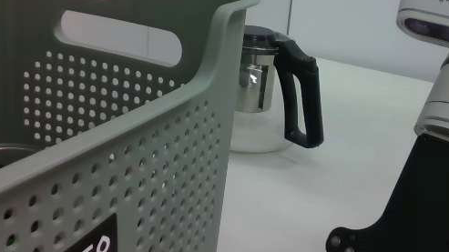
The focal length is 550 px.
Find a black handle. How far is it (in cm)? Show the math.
Pixel: (292, 63)
Edges: (292, 40), (307, 147)
Size in pixels = sqrt((307 - 292)^2 + (147 - 40)^2) = 108 px
Real size ≈ 10.7 cm
Depth = focal length * real size / size in pixels = 550 * 10.7 / 108 = 54.5 cm
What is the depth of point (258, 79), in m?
0.56
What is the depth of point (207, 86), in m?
0.28
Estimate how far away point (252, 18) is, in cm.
89.5
